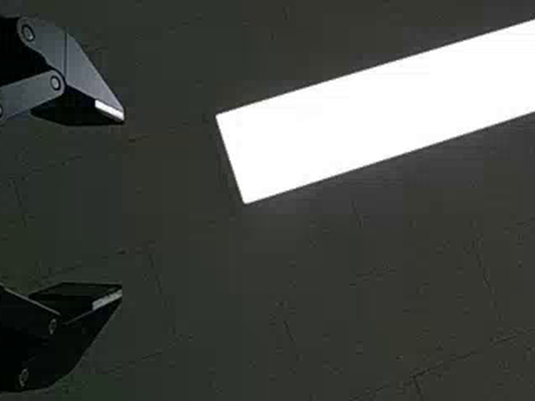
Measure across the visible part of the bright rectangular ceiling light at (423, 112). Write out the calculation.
Actual size ≈ 26.6 cm
Edge pixels: (407, 59), (433, 142)
Size in the image = √((433 − 407)² + (142 − 59)²) = 87 px
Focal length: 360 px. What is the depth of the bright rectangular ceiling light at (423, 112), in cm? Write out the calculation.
Depth = focal length × actual size ÷ size in the image = 360 × 26.6 ÷ 87 = 110.1 cm
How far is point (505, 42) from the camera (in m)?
1.12
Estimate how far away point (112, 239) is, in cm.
99.7
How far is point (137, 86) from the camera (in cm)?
103.7
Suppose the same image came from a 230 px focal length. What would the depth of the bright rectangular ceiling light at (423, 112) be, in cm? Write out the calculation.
Depth = focal length × actual size ÷ size in the image = 230 × 26.6 ÷ 87 = 70.3 cm
